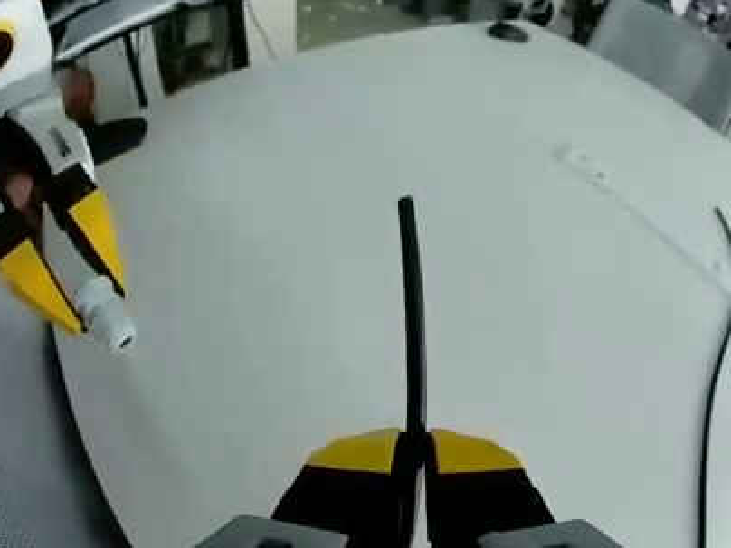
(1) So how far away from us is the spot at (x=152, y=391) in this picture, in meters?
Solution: about 0.24 meters
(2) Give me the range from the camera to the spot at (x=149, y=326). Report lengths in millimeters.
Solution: about 268 millimeters
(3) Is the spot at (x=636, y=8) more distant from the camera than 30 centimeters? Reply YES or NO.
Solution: YES
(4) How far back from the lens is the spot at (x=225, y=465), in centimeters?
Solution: about 21 centimeters
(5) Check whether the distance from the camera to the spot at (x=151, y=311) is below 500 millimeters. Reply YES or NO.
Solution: YES
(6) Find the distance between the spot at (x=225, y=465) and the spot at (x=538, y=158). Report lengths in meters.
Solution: about 0.45 meters
